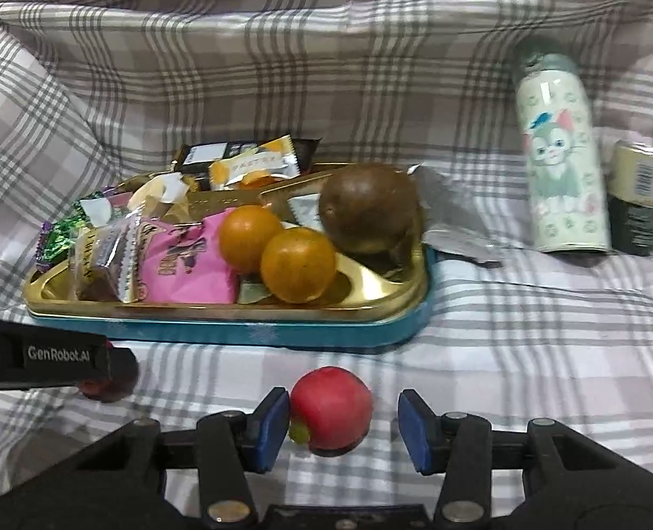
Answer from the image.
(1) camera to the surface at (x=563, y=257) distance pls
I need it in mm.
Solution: About 263mm.
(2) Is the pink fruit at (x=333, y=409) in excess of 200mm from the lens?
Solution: no
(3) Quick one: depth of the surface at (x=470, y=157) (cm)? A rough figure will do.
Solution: Roughly 35cm.
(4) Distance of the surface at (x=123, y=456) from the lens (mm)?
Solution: 72mm or so.
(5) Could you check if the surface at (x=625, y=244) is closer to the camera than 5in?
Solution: no
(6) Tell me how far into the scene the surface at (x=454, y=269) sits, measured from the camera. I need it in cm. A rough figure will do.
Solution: It's about 25cm away.
